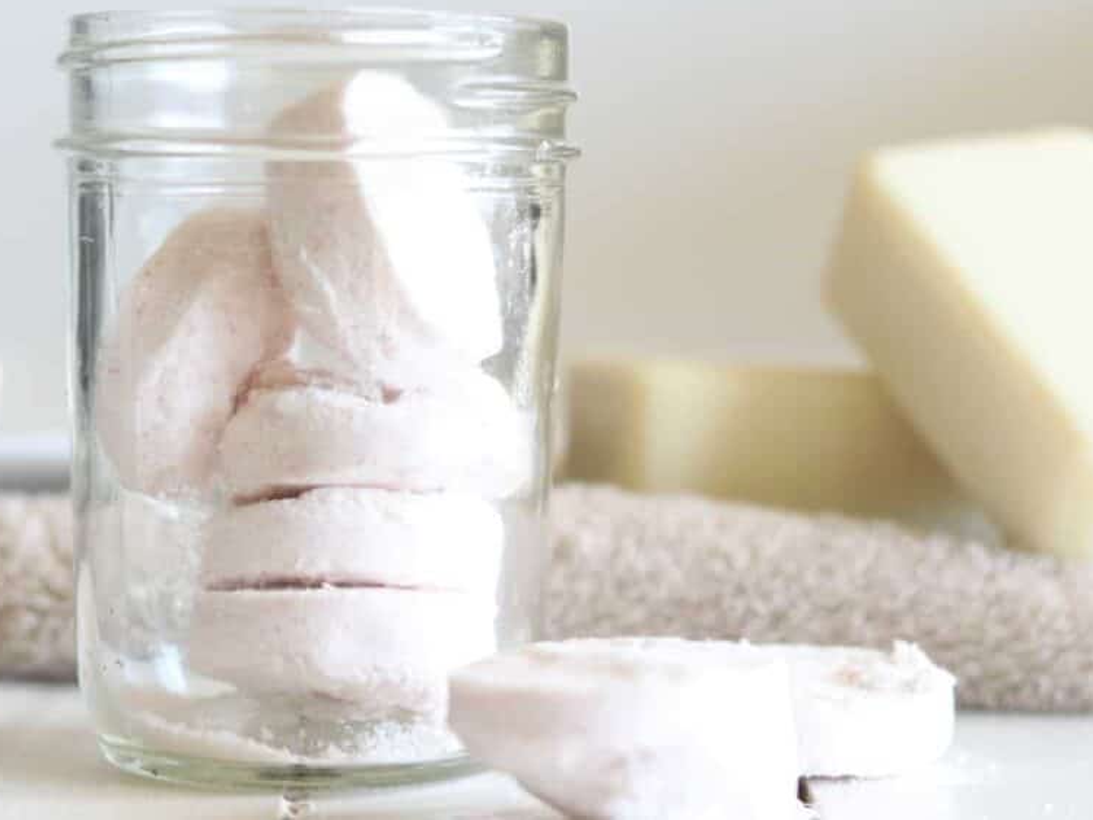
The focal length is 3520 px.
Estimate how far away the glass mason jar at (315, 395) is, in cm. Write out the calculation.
Opposite edges: (315, 9), (315, 786)
Physical span ≈ 12.4 cm
Apparent span = 786 − 9 = 777 px
Depth = focal length × physical span ÷ apparent span = 3520 × 12.4 ÷ 777 = 56.2 cm
